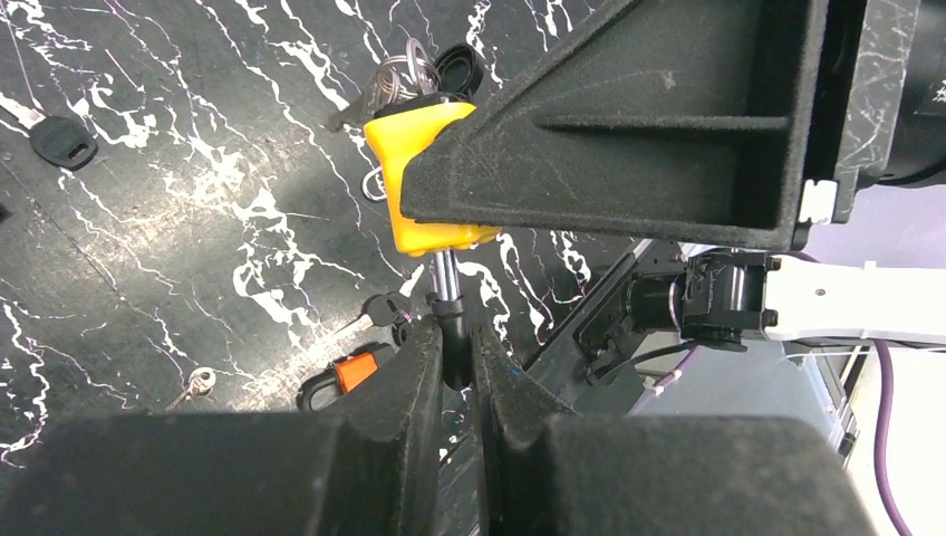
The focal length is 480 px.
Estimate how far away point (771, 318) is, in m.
0.390
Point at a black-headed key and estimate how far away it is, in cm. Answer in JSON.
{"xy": [64, 144], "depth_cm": 27.2}
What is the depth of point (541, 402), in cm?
8.3
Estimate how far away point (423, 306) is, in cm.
39.3
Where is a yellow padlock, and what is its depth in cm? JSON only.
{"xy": [402, 133], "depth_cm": 11.8}
